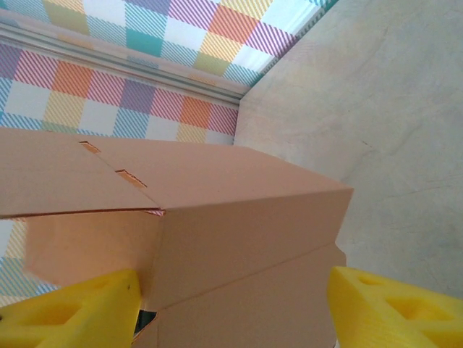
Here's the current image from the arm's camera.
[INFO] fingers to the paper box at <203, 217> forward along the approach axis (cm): 1.3
